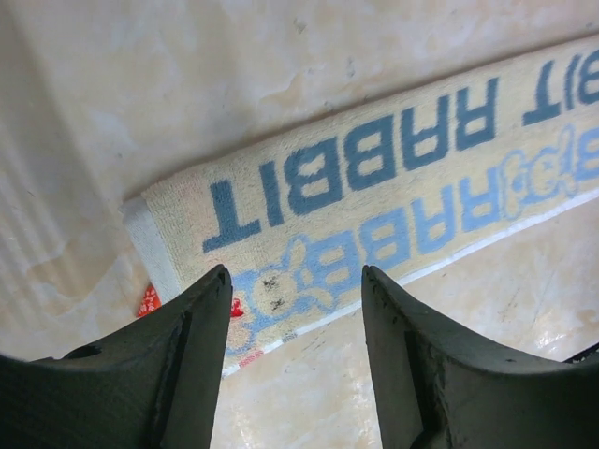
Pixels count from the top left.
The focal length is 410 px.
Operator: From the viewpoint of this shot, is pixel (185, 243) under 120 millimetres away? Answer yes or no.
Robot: no
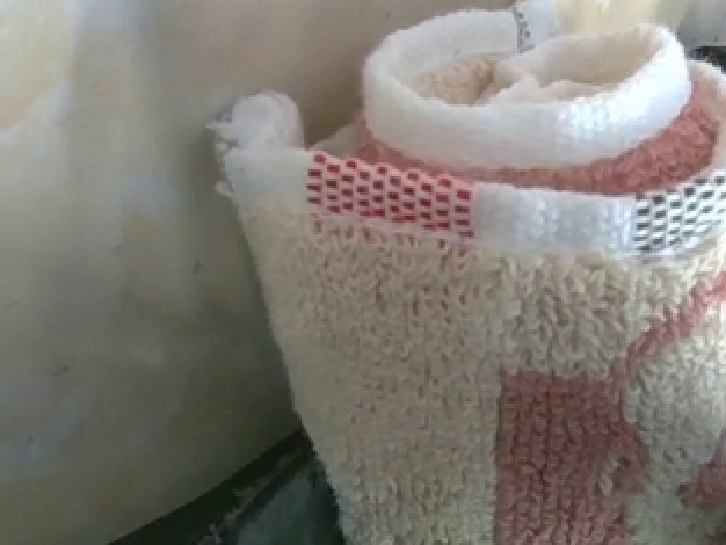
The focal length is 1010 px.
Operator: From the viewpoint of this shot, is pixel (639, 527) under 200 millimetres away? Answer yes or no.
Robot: yes
